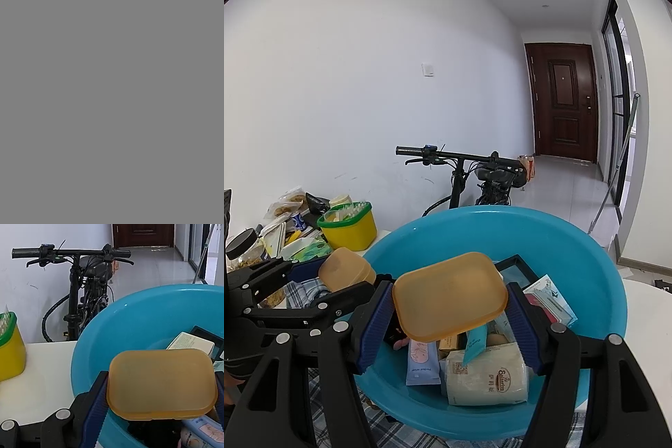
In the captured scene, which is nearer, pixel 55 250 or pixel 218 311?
pixel 218 311

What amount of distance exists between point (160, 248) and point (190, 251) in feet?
3.426

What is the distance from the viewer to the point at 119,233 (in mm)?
3622

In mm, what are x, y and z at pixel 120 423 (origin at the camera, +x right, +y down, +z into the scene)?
(4, 84, 182)

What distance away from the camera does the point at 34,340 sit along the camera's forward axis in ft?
3.578

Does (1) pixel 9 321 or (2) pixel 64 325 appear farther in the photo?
(2) pixel 64 325

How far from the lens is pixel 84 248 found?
2.010 metres

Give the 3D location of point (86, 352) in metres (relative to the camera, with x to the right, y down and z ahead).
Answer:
(-0.031, 0.020, 0.241)

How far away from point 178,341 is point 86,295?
1012 millimetres

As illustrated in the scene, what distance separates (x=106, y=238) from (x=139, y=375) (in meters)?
3.361

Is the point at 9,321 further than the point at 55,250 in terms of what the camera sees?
No

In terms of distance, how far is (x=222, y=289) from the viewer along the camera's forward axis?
32.8 centimetres

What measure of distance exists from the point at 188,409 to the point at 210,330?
300 mm

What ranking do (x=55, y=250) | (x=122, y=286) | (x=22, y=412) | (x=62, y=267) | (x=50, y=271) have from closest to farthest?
(x=22, y=412) → (x=55, y=250) → (x=50, y=271) → (x=62, y=267) → (x=122, y=286)

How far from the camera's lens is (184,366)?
0.350ft

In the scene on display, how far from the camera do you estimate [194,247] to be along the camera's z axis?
103.51 inches

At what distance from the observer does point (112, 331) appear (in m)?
0.297

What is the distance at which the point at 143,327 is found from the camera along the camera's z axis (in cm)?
33.8

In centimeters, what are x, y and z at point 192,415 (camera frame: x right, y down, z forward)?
(3.9, 4.2, 9.2)

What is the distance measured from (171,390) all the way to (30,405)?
0.914 feet

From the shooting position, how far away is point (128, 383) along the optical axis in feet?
0.355

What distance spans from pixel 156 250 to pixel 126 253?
3132 millimetres

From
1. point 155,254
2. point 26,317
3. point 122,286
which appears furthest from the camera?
point 155,254
